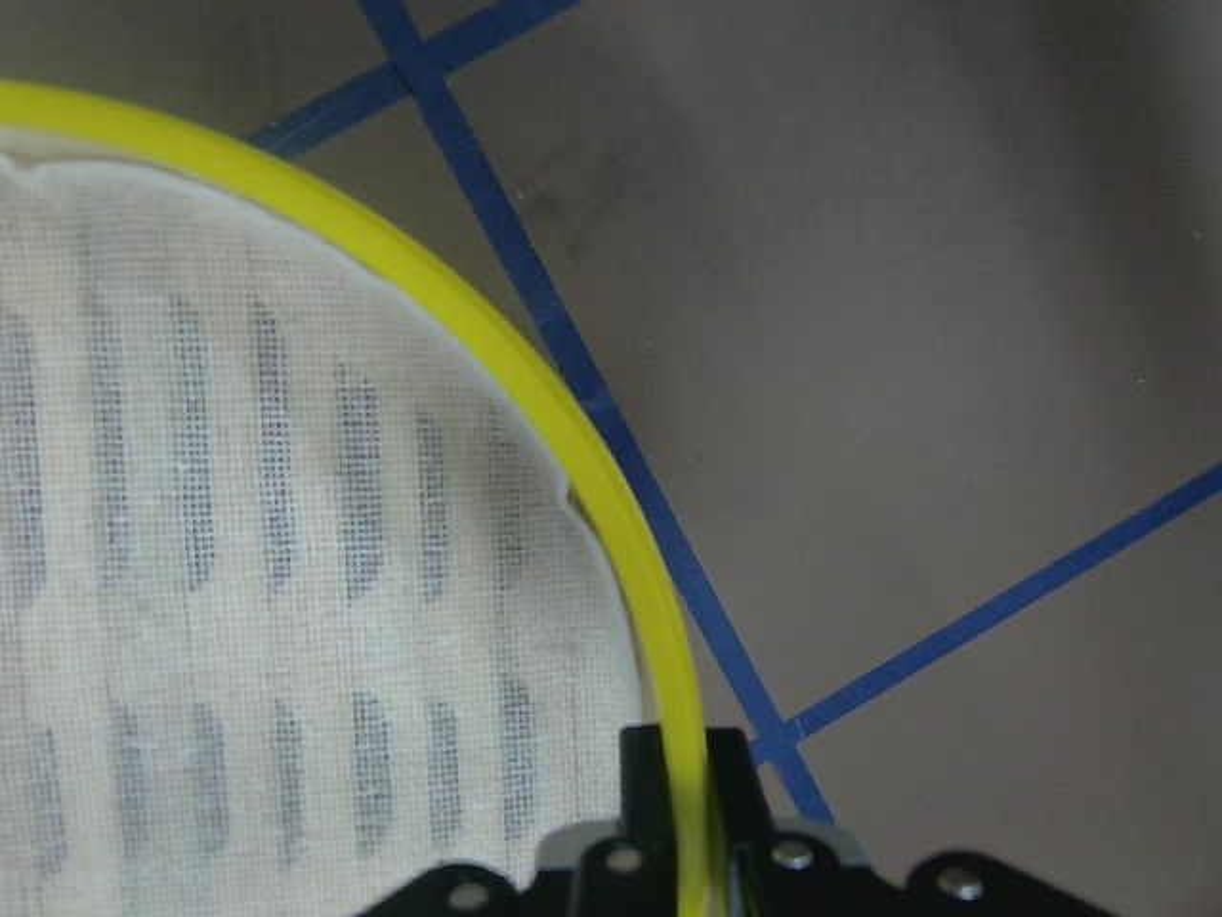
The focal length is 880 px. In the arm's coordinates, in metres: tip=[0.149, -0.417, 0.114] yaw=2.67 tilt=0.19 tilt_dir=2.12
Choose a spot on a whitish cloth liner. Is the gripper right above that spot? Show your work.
Whitish cloth liner: pixel (251, 574)
Where the gripper would land: (591, 575)
Offset right in the image ≈ -0.077 m
Offset up in the image ≈ 0.036 m
Image right, in the arm's axes = (cos(yaw), sin(yaw)) = (cos(2.67), sin(2.67)) = (-0.891, 0.454)
Image up, in the arm's axes = (-sin(yaw), cos(yaw)) = (-0.454, -0.891)
Move = offset right · image right + offset up · image up = -0.077 · (-0.891, 0.454) + 0.036 · (-0.454, -0.891) = (0.052, -0.067) m
Target = tip + move = (0.149, -0.417) + (0.052, -0.067) = (0.201, -0.484) m
Distance to move = √(0.052² + (-0.067)²) = 0.085 m
Lined up (within 0.02 m)? 0.085 ≥ 0.02, so no
